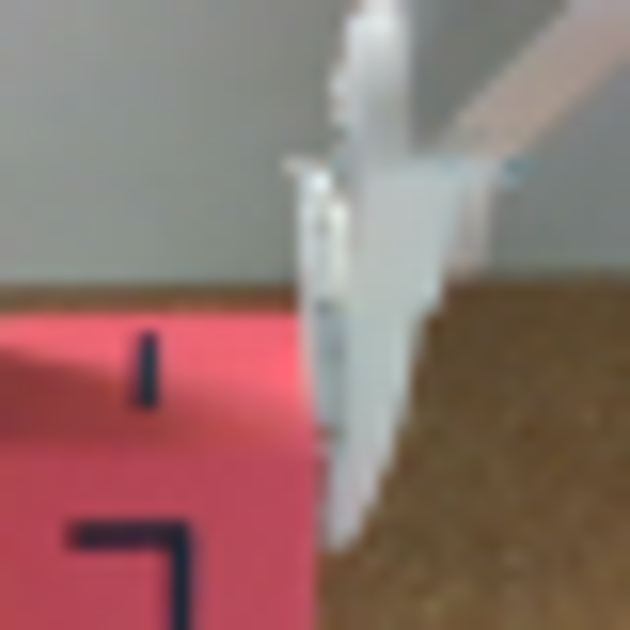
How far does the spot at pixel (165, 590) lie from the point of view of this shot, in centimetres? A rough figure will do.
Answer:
Estimated at 17 cm.
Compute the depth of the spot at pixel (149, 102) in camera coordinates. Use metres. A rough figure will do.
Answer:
Roughly 0.47 m.
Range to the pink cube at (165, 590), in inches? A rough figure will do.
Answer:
Its depth is about 7 in.
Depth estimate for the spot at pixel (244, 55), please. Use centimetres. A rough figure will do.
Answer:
Roughly 46 cm from the viewpoint.
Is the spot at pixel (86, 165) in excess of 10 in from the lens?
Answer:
Yes.
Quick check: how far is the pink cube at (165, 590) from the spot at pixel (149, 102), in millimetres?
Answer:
It's about 313 mm.
